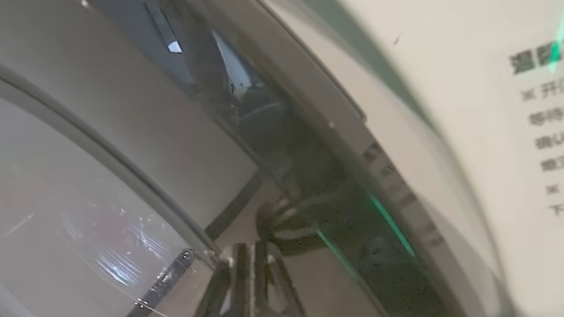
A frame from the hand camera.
(1) What's the camera depth reading for the point at (431, 39) in metres? A rough figure will do.
Solution: 0.09
(2) I want to know how far the point at (415, 53) is from the camera. Report lengths in metres. A rough figure will do.
Solution: 0.09
(3) Depth to the point at (468, 89), please. Report lengths in metres. A rough figure will do.
Solution: 0.09
(4) Less than 0.04 m between the lens and the point at (478, 21)?
Solution: No.
